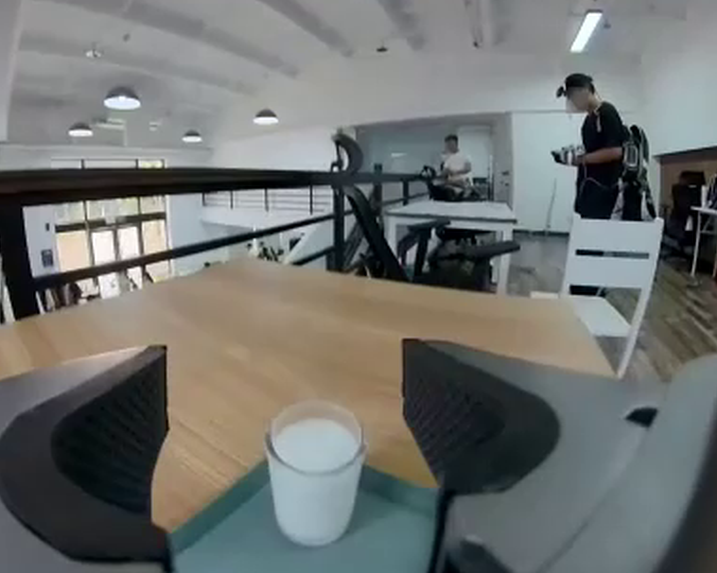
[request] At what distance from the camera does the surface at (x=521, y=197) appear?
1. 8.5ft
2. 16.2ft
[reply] 2
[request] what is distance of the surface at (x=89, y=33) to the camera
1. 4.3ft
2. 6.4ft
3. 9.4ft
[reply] 2
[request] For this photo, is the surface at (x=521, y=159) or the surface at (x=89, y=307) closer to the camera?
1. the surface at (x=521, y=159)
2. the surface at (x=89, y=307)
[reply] 2
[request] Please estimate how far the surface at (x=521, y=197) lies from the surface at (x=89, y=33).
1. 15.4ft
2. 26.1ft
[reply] 2
